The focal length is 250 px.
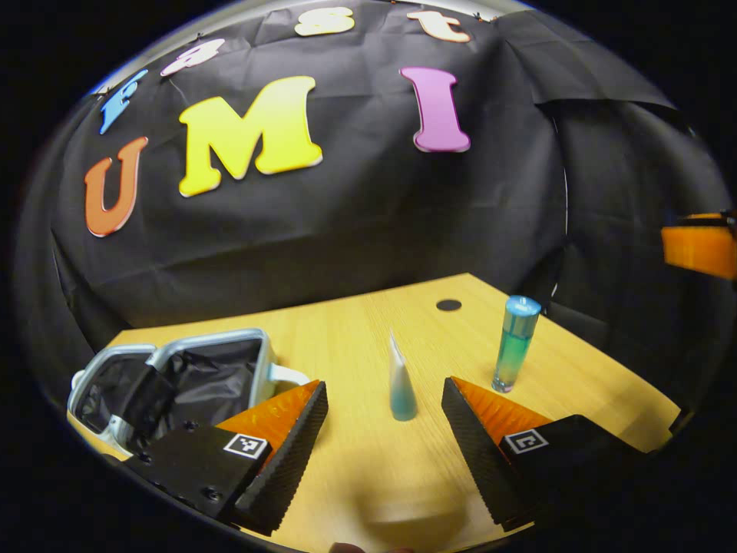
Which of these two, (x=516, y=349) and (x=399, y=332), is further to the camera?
(x=399, y=332)

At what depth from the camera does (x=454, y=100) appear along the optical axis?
18.60 inches

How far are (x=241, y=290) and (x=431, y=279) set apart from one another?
0.493m

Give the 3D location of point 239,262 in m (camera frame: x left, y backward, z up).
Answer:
(0.306, -0.522, 0.039)

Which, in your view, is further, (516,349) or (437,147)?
(437,147)

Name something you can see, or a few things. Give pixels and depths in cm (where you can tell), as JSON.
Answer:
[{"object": "slim tube", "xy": [401, 382]}, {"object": "suitcase", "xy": [204, 372], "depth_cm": 32.2}, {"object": "capped bottle", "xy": [515, 342], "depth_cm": 21.4}, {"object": "table", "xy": [357, 323], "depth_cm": 47.6}]

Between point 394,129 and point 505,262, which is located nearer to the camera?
point 394,129

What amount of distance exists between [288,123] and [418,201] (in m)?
0.383

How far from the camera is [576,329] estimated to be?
0.549 m

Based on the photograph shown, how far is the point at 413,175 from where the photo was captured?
0.535 metres

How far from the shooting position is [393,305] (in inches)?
20.90

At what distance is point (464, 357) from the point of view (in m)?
0.337

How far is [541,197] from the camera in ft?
1.906

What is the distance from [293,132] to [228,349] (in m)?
0.516

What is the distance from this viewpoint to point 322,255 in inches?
22.10

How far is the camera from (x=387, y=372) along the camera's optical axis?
336 mm

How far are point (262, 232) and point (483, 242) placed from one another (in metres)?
0.572

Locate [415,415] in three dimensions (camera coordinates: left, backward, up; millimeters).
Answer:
(-53, -247, -189)
